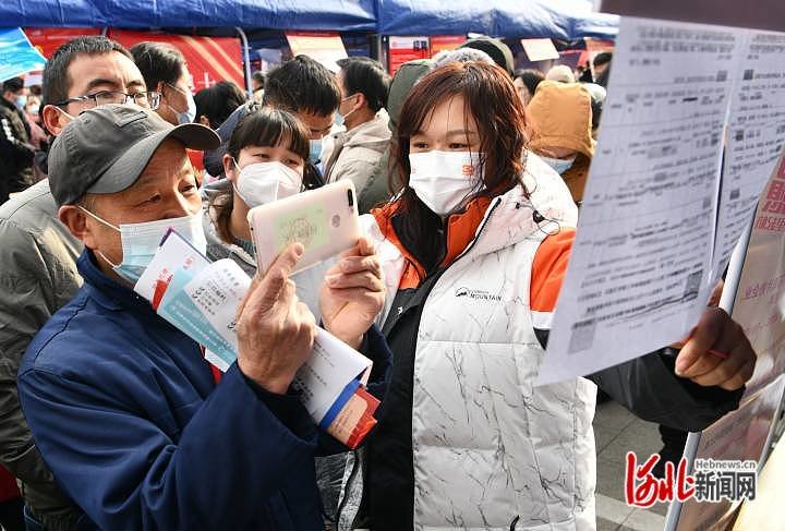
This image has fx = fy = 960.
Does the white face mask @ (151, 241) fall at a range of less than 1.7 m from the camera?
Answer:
yes
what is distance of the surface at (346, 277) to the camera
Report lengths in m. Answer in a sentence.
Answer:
The range from the camera to the surface at (346, 277) is 1.25 m.
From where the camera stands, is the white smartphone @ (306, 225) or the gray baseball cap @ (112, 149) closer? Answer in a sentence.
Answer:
From the camera's viewpoint, the closer of the white smartphone @ (306, 225) and the gray baseball cap @ (112, 149) is the white smartphone.
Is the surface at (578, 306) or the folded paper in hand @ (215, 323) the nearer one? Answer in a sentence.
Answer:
Measured from the camera, the closer of the surface at (578, 306) and the folded paper in hand @ (215, 323) is the surface at (578, 306).
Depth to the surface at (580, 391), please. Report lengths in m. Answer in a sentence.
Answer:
The surface at (580, 391) lies at roughly 1.37 m from the camera.
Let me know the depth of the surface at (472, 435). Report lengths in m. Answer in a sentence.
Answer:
The surface at (472, 435) appears at a camera distance of 1.38 m.
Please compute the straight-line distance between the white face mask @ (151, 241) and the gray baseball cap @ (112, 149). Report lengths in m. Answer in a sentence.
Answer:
The distance of the white face mask @ (151, 241) from the gray baseball cap @ (112, 149) is about 0.13 m.
